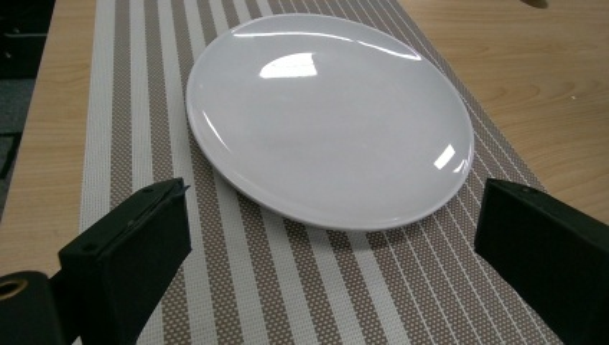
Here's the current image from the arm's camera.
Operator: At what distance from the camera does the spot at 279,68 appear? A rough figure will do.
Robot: About 25 cm.
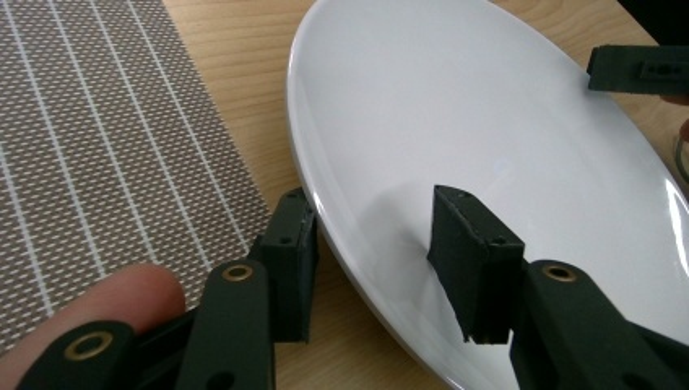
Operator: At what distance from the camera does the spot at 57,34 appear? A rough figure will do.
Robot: About 12 cm.
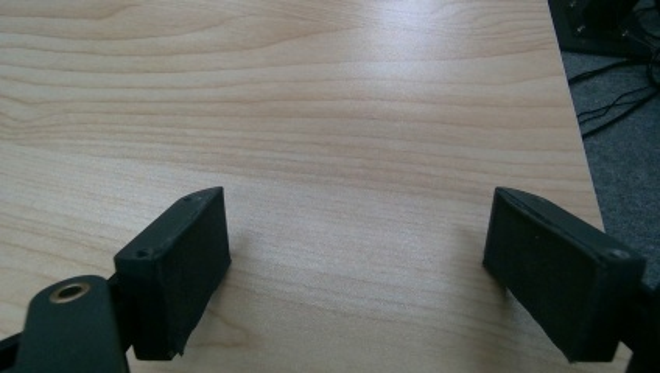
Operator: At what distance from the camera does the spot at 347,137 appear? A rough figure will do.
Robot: About 12 cm.
